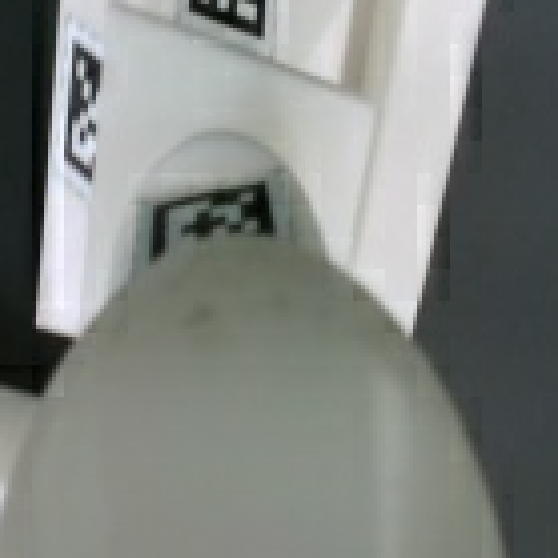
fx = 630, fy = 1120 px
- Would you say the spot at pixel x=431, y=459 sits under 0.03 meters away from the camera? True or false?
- False
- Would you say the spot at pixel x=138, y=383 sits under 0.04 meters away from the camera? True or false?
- False
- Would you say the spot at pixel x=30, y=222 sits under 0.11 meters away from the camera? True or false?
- False
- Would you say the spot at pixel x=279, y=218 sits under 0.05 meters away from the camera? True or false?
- False
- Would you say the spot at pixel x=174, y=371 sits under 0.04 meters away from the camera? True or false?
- False
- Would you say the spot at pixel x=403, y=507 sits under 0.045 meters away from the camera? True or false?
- False
